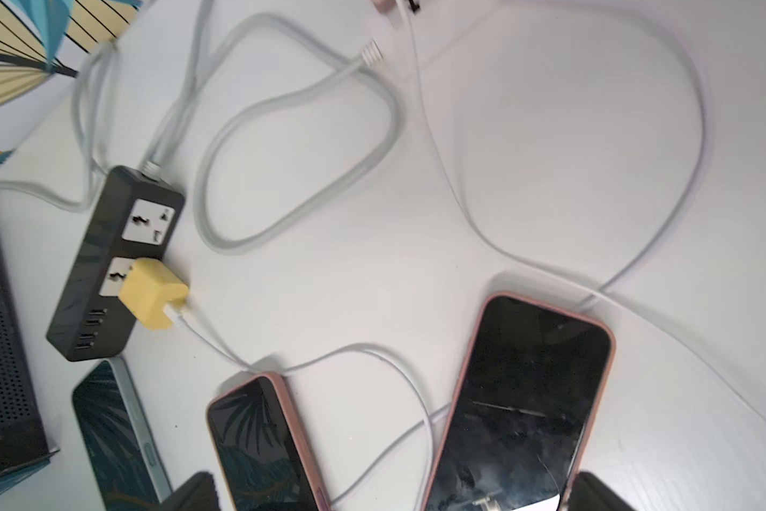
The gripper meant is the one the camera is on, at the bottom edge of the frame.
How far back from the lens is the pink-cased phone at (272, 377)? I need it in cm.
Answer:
26.8cm
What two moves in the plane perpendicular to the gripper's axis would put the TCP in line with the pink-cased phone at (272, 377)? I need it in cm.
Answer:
left by 9.0cm and down by 8.9cm
